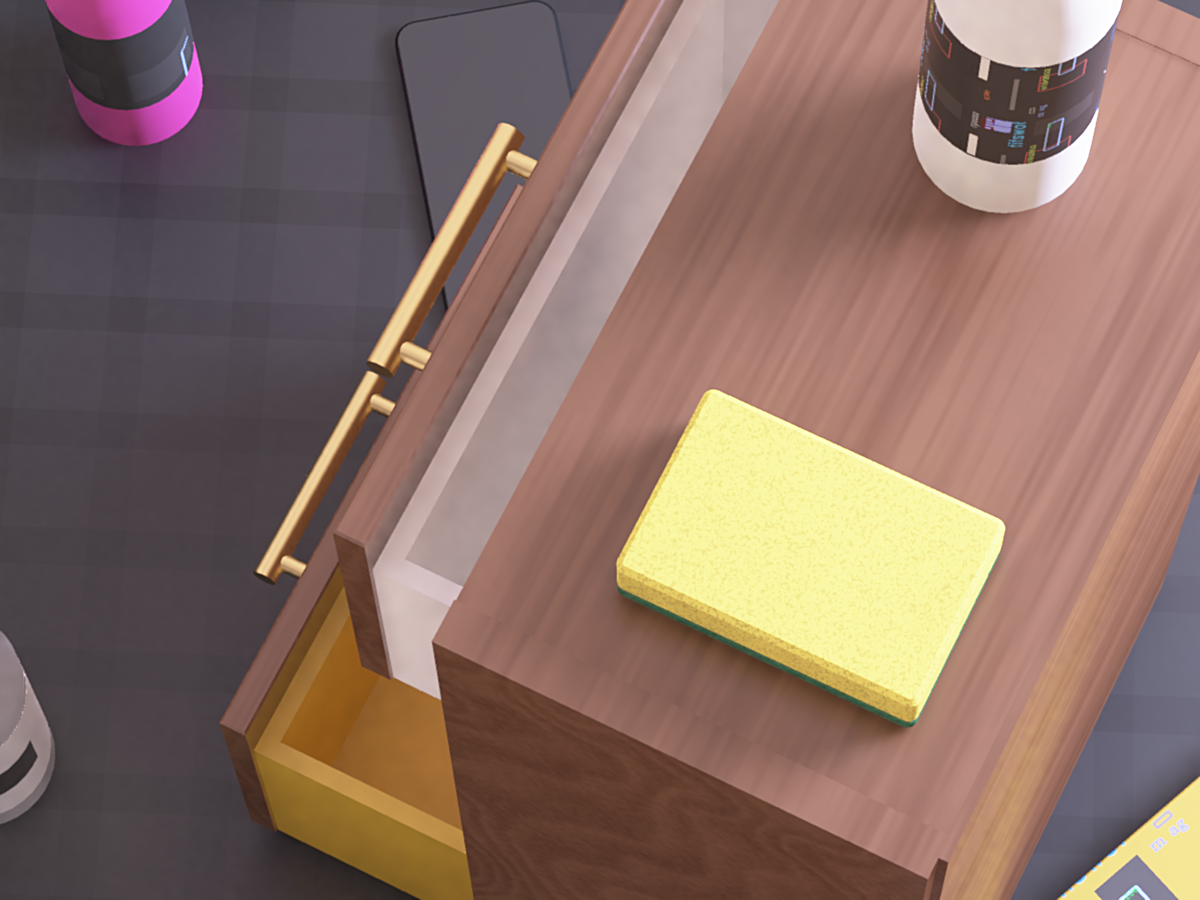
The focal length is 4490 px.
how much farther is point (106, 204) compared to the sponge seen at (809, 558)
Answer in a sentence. Measured from the camera, point (106, 204) sits behind the sponge seen at (809, 558) by 2.1 feet.
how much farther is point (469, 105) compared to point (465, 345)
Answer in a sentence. Measured from the camera, point (469, 105) sits behind point (465, 345) by 1.9 feet.
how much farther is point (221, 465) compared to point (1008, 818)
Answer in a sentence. Measured from the camera, point (221, 465) sits behind point (1008, 818) by 1.3 feet.
